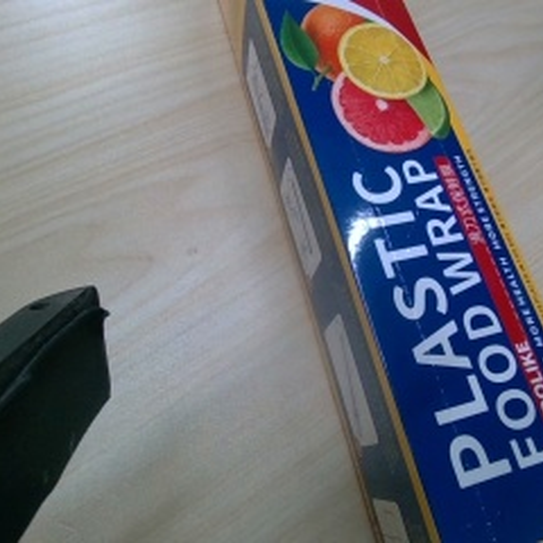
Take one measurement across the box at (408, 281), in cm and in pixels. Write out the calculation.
Real span ≈ 6.3 cm
Edges: (318, 323), (509, 235)
Span in pixels = √((509 − 318)² + (323 − 235)²) = 210 px
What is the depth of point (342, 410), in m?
0.160
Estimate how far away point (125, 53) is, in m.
0.204
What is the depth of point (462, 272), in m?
0.130
